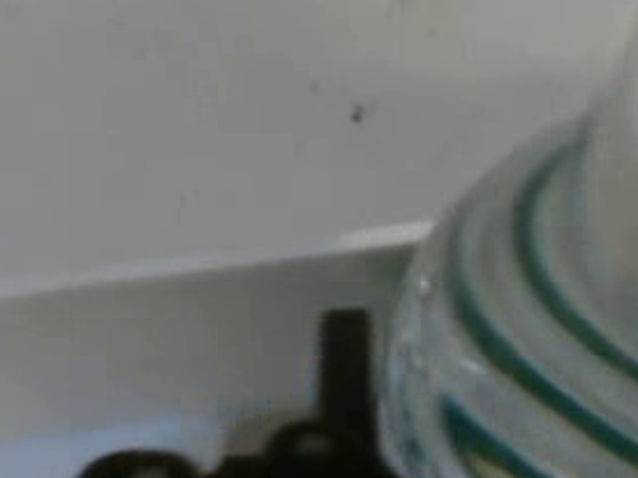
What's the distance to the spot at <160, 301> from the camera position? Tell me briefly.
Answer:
In camera coordinates, the spot at <160, 301> has a depth of 8.8 inches.
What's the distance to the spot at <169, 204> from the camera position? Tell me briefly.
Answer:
In camera coordinates, the spot at <169, 204> has a depth of 12.1 inches.
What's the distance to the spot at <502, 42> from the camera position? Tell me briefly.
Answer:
In camera coordinates, the spot at <502, 42> has a depth of 13.0 inches.
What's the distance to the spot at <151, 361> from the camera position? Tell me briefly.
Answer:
In camera coordinates, the spot at <151, 361> has a depth of 9.8 inches.
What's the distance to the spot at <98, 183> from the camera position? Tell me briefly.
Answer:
In camera coordinates, the spot at <98, 183> has a depth of 12.2 inches.
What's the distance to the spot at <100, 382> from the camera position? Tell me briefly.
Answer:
In camera coordinates, the spot at <100, 382> has a depth of 10.0 inches.
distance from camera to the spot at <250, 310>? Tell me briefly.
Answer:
The camera is separated from the spot at <250, 310> by 9.2 inches.
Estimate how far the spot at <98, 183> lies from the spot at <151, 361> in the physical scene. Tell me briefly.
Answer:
The spot at <98, 183> lies at a distance from the spot at <151, 361> of about 2.9 inches.
